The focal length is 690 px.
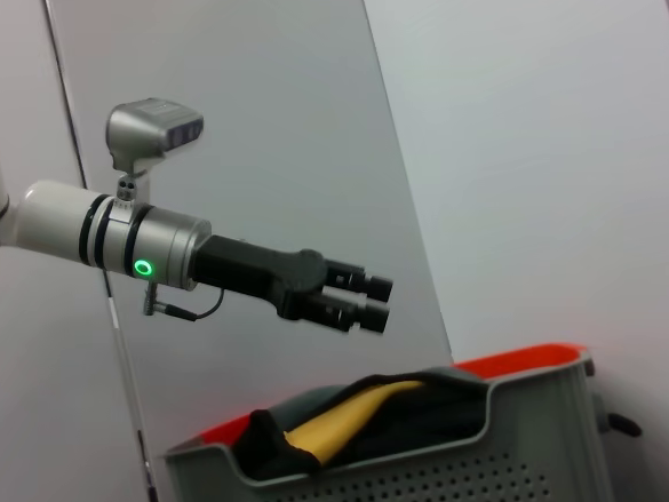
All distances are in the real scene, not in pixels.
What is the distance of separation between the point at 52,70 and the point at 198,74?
0.16 m

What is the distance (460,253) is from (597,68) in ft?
0.92

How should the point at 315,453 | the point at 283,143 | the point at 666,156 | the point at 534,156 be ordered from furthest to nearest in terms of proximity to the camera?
the point at 283,143, the point at 534,156, the point at 666,156, the point at 315,453

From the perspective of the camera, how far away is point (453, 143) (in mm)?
821

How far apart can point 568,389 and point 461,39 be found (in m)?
0.43

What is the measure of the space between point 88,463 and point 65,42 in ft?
1.47

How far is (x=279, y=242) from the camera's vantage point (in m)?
0.82

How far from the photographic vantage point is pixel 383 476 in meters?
0.51

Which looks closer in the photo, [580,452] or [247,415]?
[580,452]

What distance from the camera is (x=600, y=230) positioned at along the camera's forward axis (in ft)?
2.20

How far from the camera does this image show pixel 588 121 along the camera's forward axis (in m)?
0.66

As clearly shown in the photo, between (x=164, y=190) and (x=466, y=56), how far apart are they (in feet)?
1.21

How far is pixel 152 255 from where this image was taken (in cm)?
54.5

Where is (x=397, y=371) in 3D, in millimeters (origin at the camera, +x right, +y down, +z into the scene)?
(79, 150, 864)

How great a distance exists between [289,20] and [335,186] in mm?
214

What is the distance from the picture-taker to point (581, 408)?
511mm

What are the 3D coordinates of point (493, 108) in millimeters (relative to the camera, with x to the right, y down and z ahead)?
(173, -156, 758)

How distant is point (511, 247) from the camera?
0.77 metres

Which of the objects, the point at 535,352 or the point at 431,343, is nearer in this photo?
the point at 535,352

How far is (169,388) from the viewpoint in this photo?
75.2 centimetres

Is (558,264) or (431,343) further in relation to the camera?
(431,343)

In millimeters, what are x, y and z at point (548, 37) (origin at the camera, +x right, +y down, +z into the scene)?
(209, -209, 683)

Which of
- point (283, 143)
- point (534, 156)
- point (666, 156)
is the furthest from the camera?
point (283, 143)
